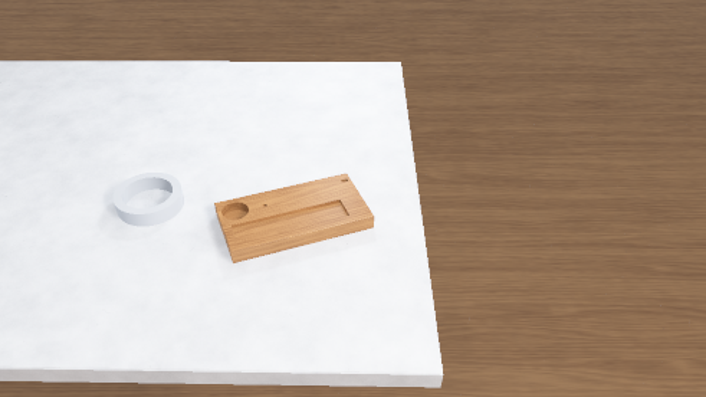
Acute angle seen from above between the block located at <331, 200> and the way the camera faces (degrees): 68
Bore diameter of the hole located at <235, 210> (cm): 4
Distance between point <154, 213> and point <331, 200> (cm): 26
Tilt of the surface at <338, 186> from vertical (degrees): 89
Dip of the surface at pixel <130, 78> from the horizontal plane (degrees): 0
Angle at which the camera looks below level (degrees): 39
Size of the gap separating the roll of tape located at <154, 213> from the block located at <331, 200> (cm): 6
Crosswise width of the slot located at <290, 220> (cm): 4
